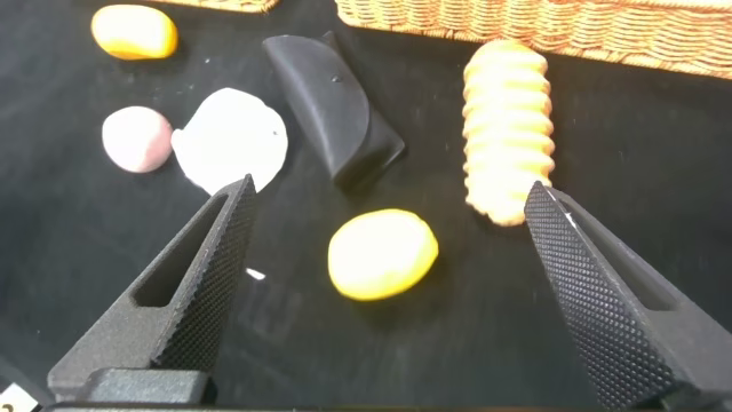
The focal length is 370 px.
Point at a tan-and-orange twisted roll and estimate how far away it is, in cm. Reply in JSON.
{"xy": [509, 127], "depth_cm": 26.6}
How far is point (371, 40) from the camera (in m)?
0.370
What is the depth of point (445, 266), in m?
0.287
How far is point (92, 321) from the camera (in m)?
0.373
